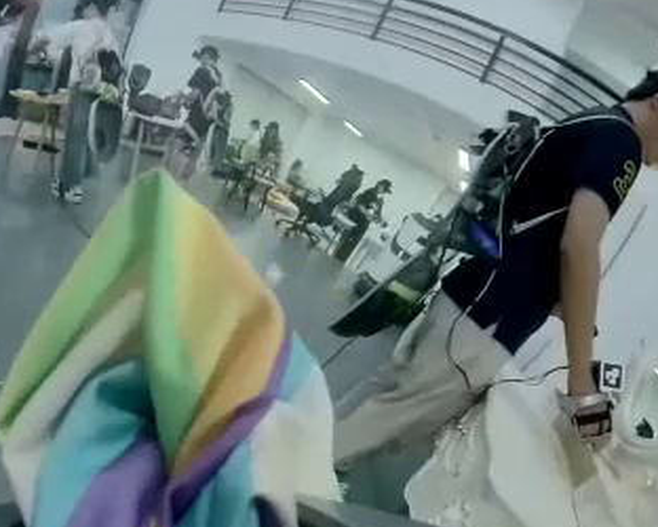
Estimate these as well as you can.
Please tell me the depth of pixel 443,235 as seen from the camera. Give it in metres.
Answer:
The z-distance from the camera to pixel 443,235 is 0.969 m.
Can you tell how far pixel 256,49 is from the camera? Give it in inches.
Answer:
Measured from the camera, pixel 256,49 is 222.8 in away.
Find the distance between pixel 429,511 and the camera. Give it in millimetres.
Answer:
The z-distance from the camera to pixel 429,511 is 576 mm.
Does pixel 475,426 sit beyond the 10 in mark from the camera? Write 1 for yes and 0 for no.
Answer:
1
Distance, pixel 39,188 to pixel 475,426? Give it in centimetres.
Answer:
Straight-line distance, pixel 39,188 to pixel 475,426: 321.8 cm.
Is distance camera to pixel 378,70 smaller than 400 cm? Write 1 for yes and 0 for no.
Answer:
0
